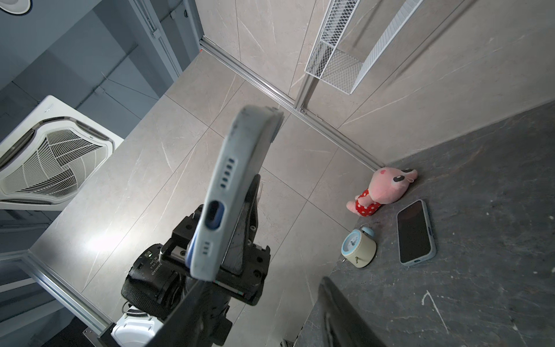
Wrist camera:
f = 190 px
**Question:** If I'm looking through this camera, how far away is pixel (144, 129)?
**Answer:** 0.805 m

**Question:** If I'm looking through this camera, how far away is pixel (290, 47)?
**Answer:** 0.630 m

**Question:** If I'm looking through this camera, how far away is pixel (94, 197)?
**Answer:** 0.741 m

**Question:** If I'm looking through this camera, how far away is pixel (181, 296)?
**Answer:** 0.220 m

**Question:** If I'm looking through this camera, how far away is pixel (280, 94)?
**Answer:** 0.848 m

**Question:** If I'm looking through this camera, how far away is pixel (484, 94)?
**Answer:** 0.416 m

